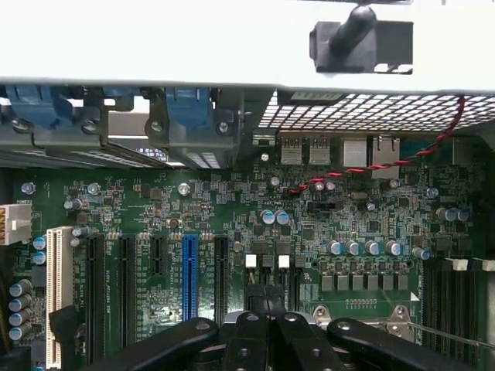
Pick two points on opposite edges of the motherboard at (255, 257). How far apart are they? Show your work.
True span ≈ 31.9 cm
Endpoints: (15, 270), (484, 245)
Span in pixels = √((484 − 15)² + (270 − 245)²) = 470 px
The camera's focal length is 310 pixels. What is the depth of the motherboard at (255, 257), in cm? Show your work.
Depth = focal length × true span / span in pixels = 310 × 31.9 / 470 = 21.0 cm
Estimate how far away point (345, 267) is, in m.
0.207
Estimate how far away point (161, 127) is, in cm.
9.2
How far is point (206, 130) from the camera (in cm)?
9.2
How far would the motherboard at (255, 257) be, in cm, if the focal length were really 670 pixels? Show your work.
Depth = focal length × true span / span in pixels = 670 × 31.9 / 470 = 45.5 cm
